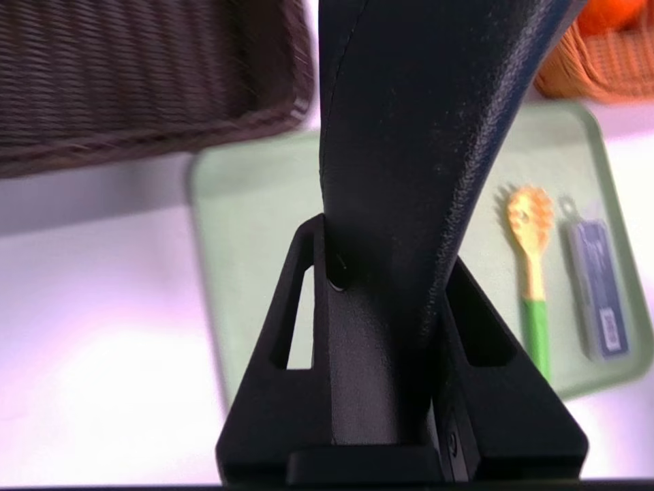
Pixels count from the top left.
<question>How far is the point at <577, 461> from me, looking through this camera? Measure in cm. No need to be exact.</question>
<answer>approximately 6cm</answer>
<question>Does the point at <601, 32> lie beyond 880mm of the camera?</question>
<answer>no</answer>
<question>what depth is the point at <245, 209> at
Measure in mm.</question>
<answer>approximately 361mm</answer>
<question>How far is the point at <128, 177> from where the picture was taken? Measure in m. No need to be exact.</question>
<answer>approximately 0.35m</answer>
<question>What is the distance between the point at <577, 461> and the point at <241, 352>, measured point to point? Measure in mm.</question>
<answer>approximately 307mm</answer>
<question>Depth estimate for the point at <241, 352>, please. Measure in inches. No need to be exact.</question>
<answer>approximately 14in</answer>
